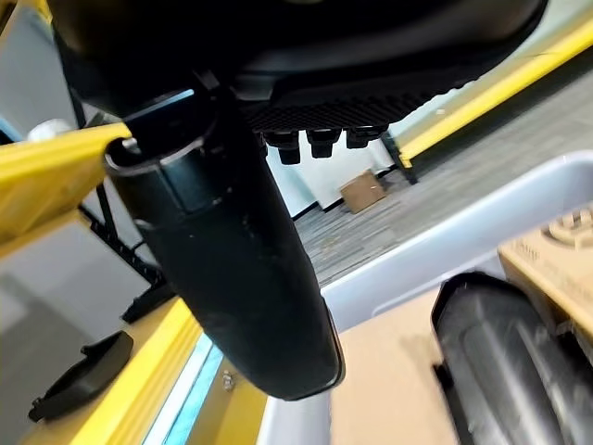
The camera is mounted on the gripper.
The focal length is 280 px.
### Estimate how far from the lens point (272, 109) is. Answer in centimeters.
6.2 cm

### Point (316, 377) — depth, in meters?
0.088 m

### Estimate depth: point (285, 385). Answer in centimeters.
8.5 cm

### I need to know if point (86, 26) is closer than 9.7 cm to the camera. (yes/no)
yes

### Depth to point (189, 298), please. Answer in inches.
2.5 in

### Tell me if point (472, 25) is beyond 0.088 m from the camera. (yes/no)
no

